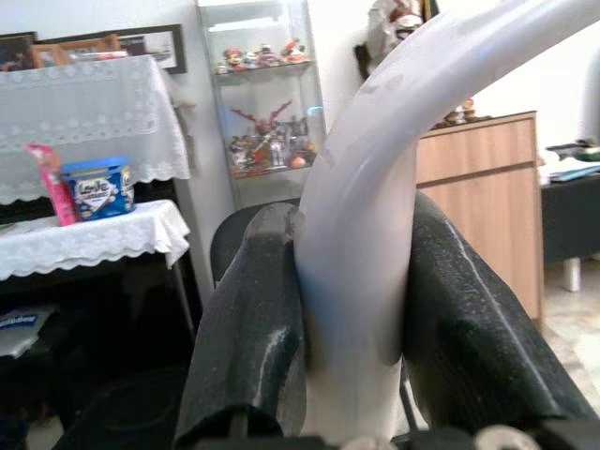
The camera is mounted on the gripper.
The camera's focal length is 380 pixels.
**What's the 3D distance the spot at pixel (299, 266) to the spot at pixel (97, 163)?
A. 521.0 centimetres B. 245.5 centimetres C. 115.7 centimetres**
C

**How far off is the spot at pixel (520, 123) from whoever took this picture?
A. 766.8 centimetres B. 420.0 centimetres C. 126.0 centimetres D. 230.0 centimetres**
C

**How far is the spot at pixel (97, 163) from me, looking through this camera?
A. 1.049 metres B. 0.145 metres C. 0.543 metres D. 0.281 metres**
A

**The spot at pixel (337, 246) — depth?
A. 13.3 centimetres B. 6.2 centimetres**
B

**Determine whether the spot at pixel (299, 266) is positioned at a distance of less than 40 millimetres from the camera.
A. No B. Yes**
A

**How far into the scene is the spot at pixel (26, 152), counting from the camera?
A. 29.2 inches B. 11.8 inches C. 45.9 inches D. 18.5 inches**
C

